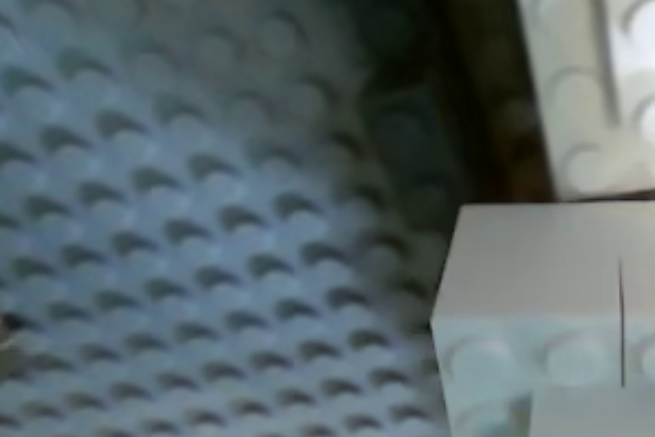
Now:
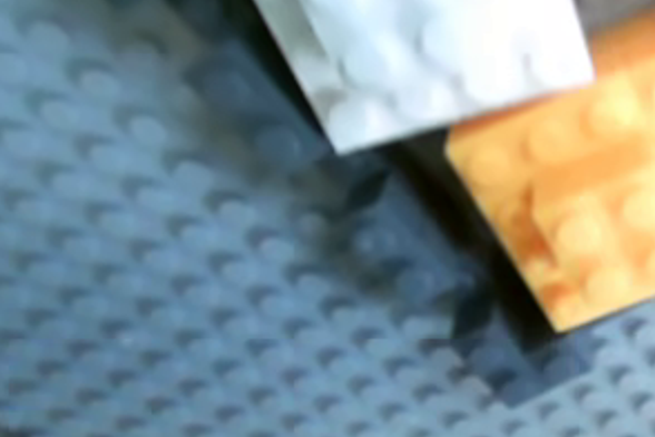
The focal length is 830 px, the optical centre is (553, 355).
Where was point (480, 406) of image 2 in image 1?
out of view
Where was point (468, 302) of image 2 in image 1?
out of view
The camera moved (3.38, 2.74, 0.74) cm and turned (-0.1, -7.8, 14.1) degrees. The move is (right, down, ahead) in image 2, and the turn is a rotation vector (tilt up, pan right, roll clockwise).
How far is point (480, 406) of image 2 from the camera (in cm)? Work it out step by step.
Same point in image 1: out of view, so can't triangulate
Depth ≈ 14.9 cm
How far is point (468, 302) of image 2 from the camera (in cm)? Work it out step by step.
Same point in image 1: out of view, so can't triangulate
Depth ≈ 12.3 cm
